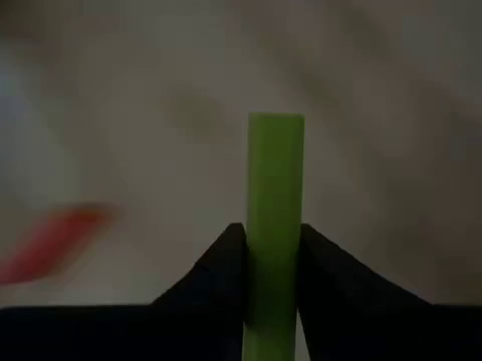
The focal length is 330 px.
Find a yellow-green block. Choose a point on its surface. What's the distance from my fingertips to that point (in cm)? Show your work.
Where the fingertips would meet: pixel (273, 240), depth ≈ 11.0 cm
Yellow-green block: pixel (275, 191), depth ≈ 8.5 cm
Ahead = object depth - fingertip depth = 8.5 - 11.0 = -2.5 cm
Right of the fingertips ≈ -0.2 cm
Down from the fingertips ≈ -1.7 cm
Distance = √(ahead² + right² + down²) = √((-2.5)² + (-0.2)² + (-1.7)²) = 3.0 cm
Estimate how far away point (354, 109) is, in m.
0.160
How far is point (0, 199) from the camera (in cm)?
25.9
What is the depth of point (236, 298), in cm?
6.1
